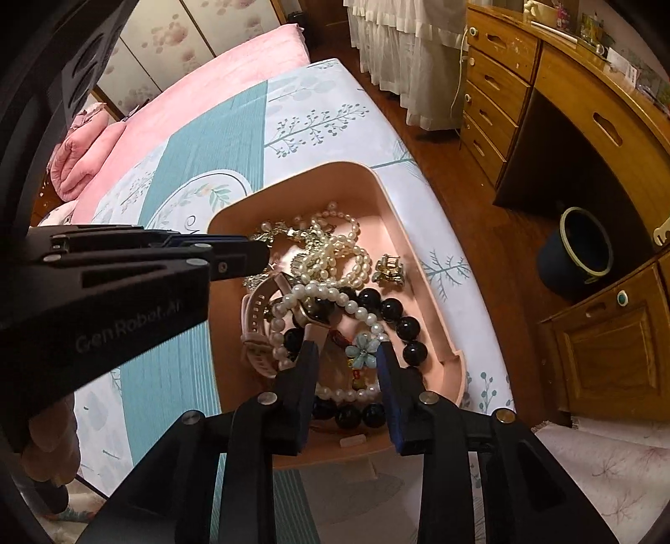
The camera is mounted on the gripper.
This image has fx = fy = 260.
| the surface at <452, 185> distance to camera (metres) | 0.947 |
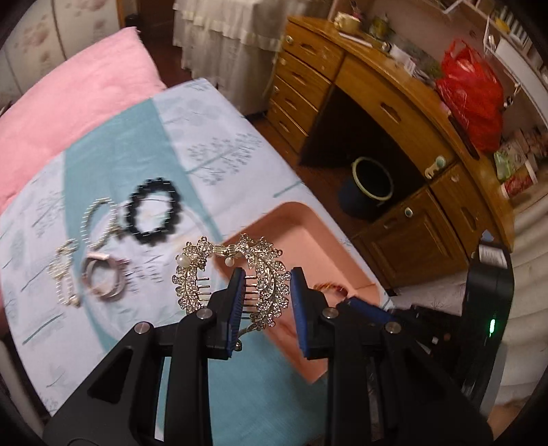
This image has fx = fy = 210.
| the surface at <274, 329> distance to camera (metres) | 0.224 |
